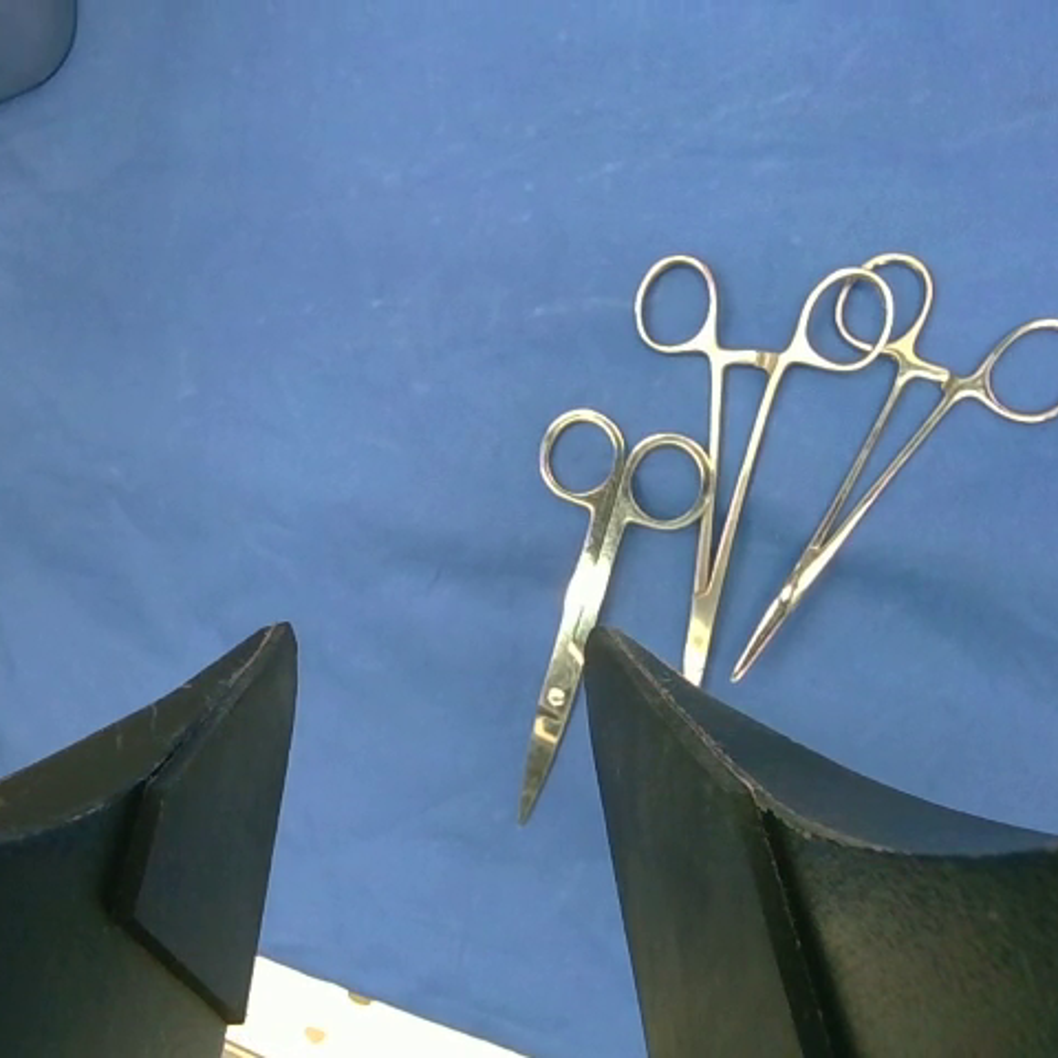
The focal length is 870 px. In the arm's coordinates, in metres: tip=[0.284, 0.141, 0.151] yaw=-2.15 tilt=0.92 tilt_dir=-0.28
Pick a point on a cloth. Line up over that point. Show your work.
Cloth: pixel (166, 353)
Going straight down, the gripper lands at: (593, 597)
Gap right in the image ≈ -0.156 m
Gap up in the image ≈ 0.085 m
Image right, in the arm's axes = (cos(yaw), sin(yaw)) = (cos(-2.15), sin(-2.15)) = (-0.547, -0.837)
Image up, in the arm's axes = (-sin(yaw), cos(yaw)) = (0.837, -0.547)
Move = gap right × image right + gap up × image up = -0.156 × (-0.547, -0.837) + 0.085 × (0.837, -0.547) = (0.156, 0.084) m
Goal = tip + move = (0.284, 0.141) + (0.156, 0.084) = (0.440, 0.225) m
Distance to move = √(0.156² + 0.084²) = 0.177 m
Lined up already (within 0.02 m)? 0.177 ≥ 0.02, so no
